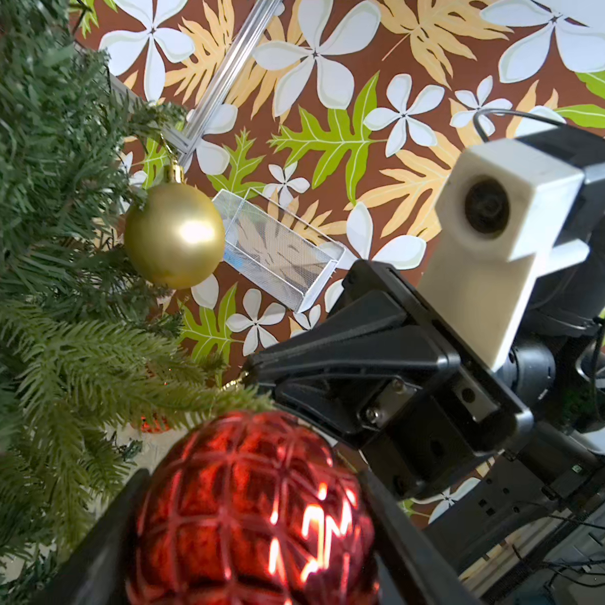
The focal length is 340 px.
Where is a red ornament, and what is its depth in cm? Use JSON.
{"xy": [253, 520], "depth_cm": 6.0}
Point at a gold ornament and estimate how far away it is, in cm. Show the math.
Location: (176, 230)
Edges: (132, 261), (209, 199)
Apparent size = sqrt((209 - 132)**2 + (261 - 199)**2) = 99 px
Real size ~ 5.3 cm
Distance from the camera = focal length * real size / apparent size = 340 * 5.3 / 99 = 18.2 cm
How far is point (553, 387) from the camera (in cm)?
21.7
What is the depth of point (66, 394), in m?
0.150
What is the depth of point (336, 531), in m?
0.063
